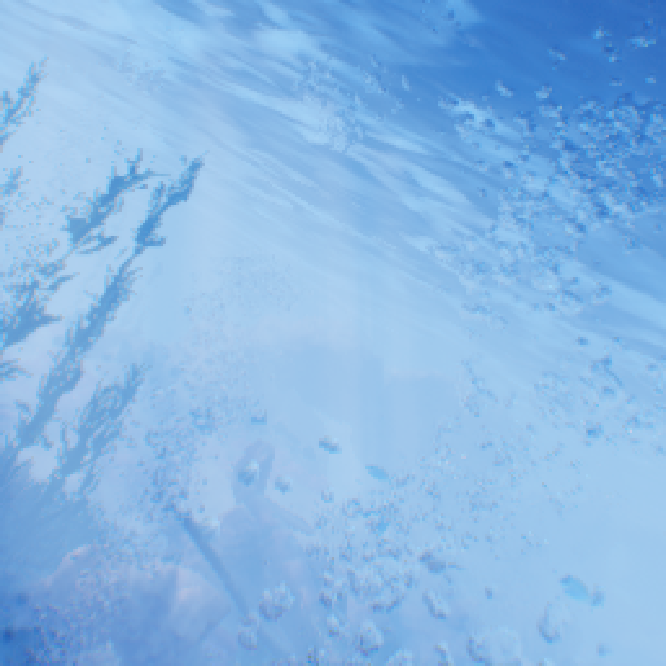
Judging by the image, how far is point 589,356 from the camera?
38096mm

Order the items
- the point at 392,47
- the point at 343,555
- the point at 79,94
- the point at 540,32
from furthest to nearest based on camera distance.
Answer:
the point at 79,94 → the point at 343,555 → the point at 392,47 → the point at 540,32

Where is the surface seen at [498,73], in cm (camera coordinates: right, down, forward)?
(330, -517, 1577)

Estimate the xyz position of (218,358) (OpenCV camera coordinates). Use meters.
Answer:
(-5.37, 0.89, 40.11)

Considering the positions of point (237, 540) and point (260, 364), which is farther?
point (260, 364)

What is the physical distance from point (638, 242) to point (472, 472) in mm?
26200

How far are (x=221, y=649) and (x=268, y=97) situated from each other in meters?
15.2

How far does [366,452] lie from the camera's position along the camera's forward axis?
49.5 meters

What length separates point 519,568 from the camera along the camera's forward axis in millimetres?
45591

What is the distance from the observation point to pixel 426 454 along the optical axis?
45319 mm

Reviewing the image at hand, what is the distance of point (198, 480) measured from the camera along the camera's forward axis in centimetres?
3357

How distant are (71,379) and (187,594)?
4.51m

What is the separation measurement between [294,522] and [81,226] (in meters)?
15.2

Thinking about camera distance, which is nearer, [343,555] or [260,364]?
[343,555]

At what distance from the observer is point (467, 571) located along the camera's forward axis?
3890cm

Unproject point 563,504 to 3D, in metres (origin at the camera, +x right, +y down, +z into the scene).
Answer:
(14.10, 9.87, 53.78)

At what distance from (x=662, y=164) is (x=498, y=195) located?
23.2 ft

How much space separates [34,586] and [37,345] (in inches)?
919

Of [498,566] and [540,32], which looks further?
[498,566]

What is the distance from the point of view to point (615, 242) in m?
21.9

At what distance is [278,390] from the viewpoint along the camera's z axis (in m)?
43.3

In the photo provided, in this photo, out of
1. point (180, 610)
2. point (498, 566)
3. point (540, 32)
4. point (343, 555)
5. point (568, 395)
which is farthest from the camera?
point (568, 395)

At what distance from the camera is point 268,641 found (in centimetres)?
1954
